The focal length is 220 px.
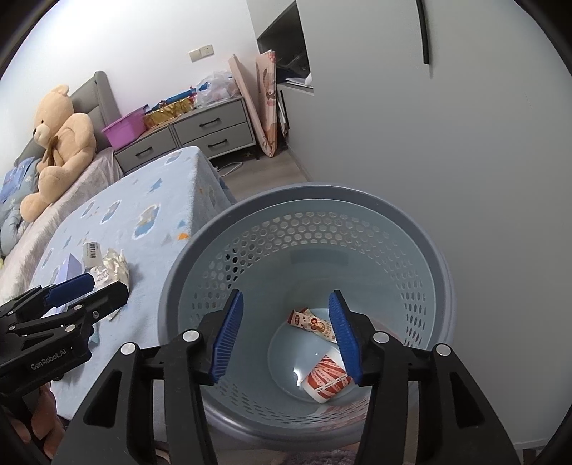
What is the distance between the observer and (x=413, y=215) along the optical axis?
35.8 centimetres

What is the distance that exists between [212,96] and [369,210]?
130.0 cm

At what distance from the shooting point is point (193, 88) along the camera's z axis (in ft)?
3.696

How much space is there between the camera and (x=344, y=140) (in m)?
0.549

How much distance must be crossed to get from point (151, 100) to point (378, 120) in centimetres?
162.6

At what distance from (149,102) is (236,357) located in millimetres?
1754

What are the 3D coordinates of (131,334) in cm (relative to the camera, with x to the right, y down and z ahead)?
(-17.0, 10.4, 18.1)

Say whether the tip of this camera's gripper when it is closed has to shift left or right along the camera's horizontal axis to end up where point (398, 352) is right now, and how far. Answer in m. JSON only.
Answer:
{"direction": "right", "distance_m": 0.040}

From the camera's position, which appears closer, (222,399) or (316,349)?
(222,399)

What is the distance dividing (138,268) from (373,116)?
48.9 centimetres

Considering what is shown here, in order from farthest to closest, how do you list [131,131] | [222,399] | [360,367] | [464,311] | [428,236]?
1. [131,131]
2. [464,311]
3. [428,236]
4. [222,399]
5. [360,367]

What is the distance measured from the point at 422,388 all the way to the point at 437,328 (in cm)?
8.3

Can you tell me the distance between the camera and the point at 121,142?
100.8 cm

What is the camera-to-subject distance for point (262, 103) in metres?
1.244

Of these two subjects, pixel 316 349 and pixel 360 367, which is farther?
pixel 316 349

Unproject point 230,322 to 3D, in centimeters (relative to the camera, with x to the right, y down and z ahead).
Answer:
(-2.5, 3.7, 9.1)

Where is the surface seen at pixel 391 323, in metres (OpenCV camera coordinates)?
(0.128, 0.101, 0.232)

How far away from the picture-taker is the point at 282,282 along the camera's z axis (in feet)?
1.115

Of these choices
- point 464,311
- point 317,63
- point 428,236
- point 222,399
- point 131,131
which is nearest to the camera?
point 222,399

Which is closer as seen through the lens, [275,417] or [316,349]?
[275,417]

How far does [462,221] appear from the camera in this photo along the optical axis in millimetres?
236

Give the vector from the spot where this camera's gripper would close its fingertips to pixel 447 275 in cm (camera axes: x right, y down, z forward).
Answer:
(12.4, -0.8, 0.6)

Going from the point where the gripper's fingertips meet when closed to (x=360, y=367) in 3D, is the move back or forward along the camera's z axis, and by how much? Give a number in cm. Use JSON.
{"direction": "back", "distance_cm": 6.4}

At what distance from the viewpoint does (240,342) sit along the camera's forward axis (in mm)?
297

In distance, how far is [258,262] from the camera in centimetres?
30.2

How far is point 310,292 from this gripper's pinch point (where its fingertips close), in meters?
0.247

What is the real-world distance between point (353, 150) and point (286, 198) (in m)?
0.359
